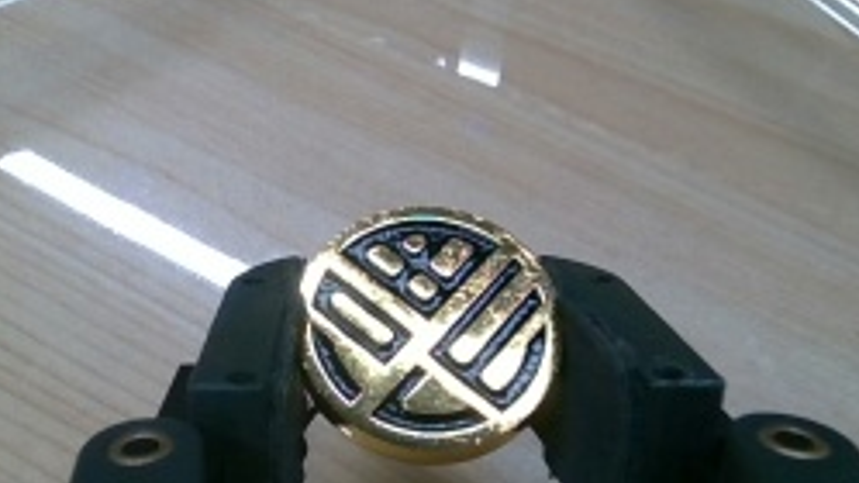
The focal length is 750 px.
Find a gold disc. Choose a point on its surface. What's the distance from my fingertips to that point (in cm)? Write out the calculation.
Where the fingertips would meet: pixel (413, 305), depth ≈ 11.2 cm
Gold disc: pixel (429, 346), depth ≈ 8.4 cm
Ahead = object depth - fingertip depth = 8.4 - 11.2 = -2.8 cm
Right of the fingertips ≈ 0.0 cm
Down from the fingertips ≈ 0.3 cm
Distance = √(ahead² + right² + down²) = √((-2.8)² + 0.0² + 0.3²) = 2.8 cm
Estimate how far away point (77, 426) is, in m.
0.134
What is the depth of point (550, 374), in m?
0.082
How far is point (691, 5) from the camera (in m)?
0.184
